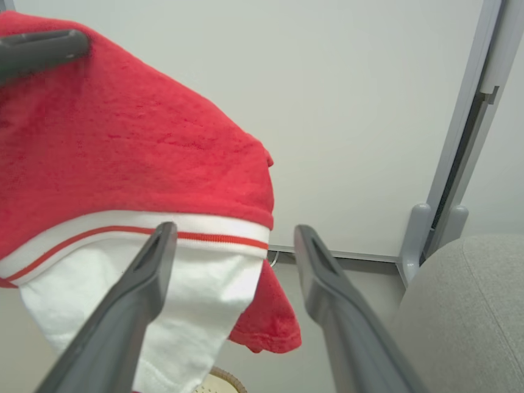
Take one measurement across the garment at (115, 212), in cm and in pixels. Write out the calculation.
Real size ≈ 12.9 cm
Edge pixels: (27, 307), (215, 106)
Apparent size = √((215 - 27)² + (307 - 106)²) = 275 px
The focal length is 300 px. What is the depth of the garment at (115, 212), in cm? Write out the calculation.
Depth = focal length · real size / apparent size = 300 · 12.9 / 275 = 14.1 cm
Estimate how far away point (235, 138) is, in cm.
14.1
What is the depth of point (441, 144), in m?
0.613
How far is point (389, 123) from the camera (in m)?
0.616
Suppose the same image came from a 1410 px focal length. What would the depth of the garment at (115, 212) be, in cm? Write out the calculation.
Depth = focal length · real size / apparent size = 1410 · 12.9 / 275 = 66.1 cm
